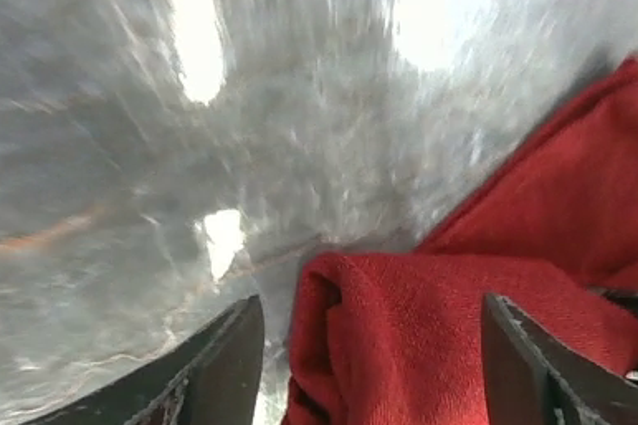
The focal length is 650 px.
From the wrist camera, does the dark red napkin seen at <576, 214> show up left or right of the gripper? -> right
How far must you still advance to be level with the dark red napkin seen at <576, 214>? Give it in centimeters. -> approx. 7.3 centimeters
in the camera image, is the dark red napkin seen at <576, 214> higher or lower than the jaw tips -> higher
